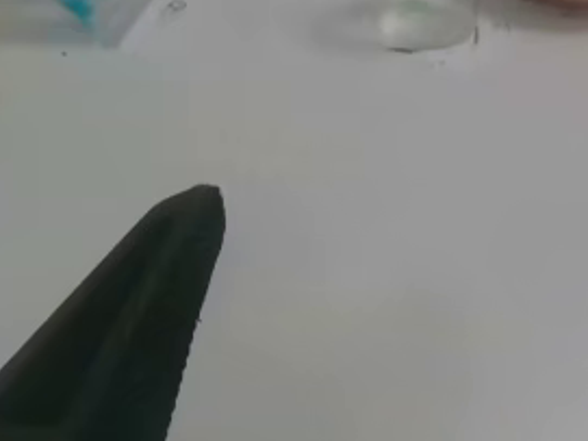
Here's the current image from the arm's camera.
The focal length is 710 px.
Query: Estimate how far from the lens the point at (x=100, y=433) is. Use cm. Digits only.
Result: 8
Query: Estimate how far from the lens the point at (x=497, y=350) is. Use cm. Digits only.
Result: 27
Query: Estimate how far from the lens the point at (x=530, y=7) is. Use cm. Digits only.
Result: 50
